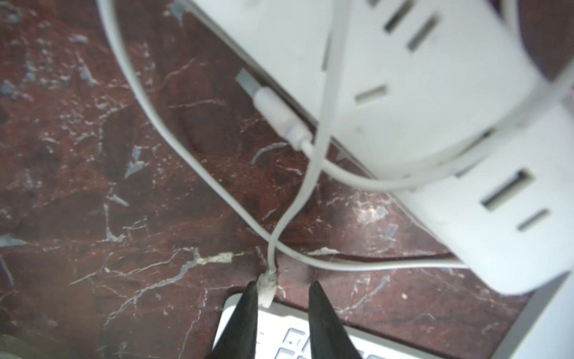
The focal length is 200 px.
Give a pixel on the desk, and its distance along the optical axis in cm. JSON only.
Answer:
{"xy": [93, 186], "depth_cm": 9.5}

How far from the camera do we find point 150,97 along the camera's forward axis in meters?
0.079

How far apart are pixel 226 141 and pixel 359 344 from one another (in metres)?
0.119

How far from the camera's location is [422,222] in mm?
61

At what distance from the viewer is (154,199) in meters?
0.094

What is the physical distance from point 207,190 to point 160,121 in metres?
0.032

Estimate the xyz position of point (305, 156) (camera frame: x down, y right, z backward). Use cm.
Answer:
(-0.8, 0.9, -8.2)

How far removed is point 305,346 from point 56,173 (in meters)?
0.149

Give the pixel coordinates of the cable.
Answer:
(292,211)

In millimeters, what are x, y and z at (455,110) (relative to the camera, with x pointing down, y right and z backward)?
(-15, 43, -49)

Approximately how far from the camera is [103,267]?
0.364 ft

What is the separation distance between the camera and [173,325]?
0.121m

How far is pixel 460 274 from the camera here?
9.3 centimetres

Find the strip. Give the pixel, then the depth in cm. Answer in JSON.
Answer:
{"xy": [403, 92], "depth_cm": 4.9}

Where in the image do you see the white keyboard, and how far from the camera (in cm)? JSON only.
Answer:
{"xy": [289, 339], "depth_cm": 11.0}

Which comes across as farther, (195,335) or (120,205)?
(195,335)

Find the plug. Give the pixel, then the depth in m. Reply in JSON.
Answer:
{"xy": [267, 287], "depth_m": 0.100}

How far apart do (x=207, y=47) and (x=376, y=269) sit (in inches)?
4.44

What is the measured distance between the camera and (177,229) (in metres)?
0.098

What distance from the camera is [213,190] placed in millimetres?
90

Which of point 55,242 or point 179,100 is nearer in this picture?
point 179,100

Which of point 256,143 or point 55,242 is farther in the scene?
point 55,242
